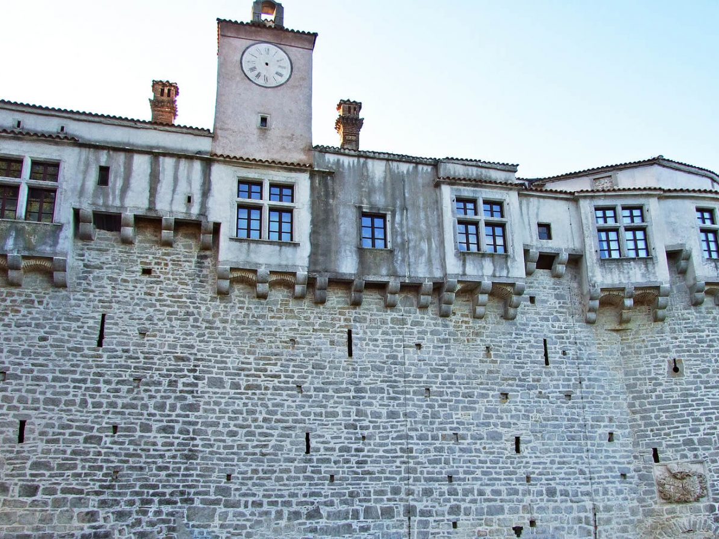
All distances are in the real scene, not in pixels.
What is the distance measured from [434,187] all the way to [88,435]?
994 centimetres

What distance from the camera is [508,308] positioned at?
1880 centimetres

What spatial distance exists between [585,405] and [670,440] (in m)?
2.11

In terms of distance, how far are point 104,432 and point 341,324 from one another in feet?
18.5

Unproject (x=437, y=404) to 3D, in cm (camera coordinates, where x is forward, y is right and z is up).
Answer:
(1762, 180, -313)

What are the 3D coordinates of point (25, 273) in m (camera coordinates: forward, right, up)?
(16.60, -7.15, -0.08)

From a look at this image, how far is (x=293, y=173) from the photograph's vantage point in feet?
60.6

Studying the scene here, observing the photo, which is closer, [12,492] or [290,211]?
[12,492]

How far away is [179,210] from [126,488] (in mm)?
6142

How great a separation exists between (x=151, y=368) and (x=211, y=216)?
3.66 m

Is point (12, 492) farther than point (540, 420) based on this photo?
No

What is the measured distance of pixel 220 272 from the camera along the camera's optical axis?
17.3 metres

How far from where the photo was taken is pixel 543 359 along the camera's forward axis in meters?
18.6

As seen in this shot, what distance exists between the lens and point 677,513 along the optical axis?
17326mm

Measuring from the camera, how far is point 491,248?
19.0 m

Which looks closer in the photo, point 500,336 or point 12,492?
point 12,492

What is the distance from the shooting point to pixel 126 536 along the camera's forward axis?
15.1m

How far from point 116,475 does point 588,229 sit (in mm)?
12670

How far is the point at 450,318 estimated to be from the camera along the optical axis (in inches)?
734

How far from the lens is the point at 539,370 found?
18495 millimetres

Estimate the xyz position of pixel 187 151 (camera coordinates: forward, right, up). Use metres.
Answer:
(18.49, -4.14, 2.83)
